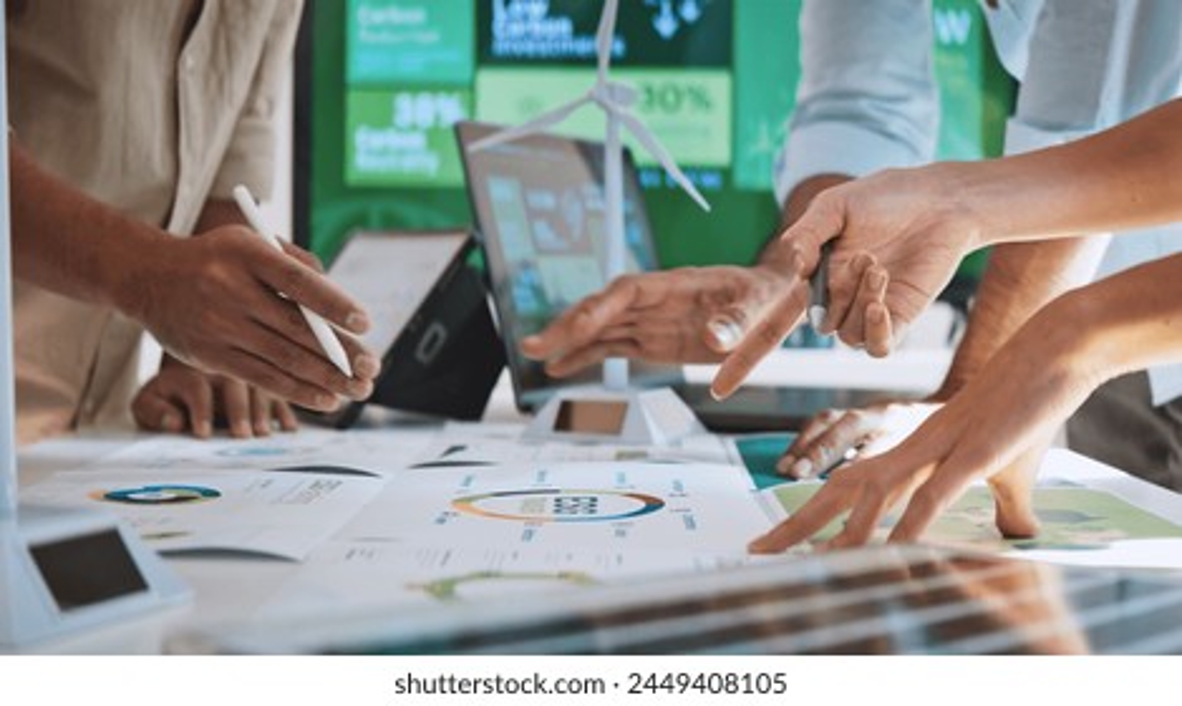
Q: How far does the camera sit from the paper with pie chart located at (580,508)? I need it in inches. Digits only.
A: 44.3
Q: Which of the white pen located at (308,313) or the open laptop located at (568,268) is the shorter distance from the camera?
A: white pen
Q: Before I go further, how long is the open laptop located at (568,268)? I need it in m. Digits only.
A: 0.349
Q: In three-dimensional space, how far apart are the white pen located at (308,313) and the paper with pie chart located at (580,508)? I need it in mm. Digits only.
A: 190
